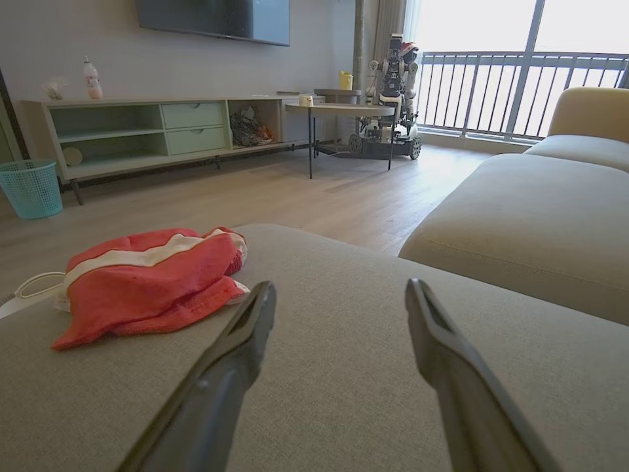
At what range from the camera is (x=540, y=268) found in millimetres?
518

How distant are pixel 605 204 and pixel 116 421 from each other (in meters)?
0.993

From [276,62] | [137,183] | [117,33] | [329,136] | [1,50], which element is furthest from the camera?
[329,136]

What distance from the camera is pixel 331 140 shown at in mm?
3209

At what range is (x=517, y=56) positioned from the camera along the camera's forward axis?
9.458ft

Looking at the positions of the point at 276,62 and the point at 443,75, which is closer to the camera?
the point at 276,62

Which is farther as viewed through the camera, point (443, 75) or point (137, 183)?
point (443, 75)

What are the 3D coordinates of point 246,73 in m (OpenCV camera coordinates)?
(-0.512, -1.218, 2.473)

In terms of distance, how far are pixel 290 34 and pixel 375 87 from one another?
31.60 inches

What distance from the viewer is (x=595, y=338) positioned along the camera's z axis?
29.1 cm

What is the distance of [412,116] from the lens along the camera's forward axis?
275.9 centimetres

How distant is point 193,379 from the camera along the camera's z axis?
0.071 meters

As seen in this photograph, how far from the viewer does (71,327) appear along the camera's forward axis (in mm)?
311

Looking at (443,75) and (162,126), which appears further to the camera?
(443,75)

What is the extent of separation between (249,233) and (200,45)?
2.156 metres

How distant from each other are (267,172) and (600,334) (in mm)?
2299

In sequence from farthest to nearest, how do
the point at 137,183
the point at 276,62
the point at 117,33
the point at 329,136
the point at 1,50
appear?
the point at 329,136 → the point at 276,62 → the point at 137,183 → the point at 117,33 → the point at 1,50

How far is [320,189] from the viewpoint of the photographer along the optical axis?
204.0 centimetres

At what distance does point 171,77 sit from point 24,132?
867 mm

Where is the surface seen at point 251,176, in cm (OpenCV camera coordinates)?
(-44.2, -42.1, 233.2)

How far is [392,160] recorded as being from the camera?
9.200ft

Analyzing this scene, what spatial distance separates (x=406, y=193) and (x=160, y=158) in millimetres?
1498

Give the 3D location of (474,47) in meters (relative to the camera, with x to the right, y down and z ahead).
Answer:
(1.564, -1.843, 3.061)
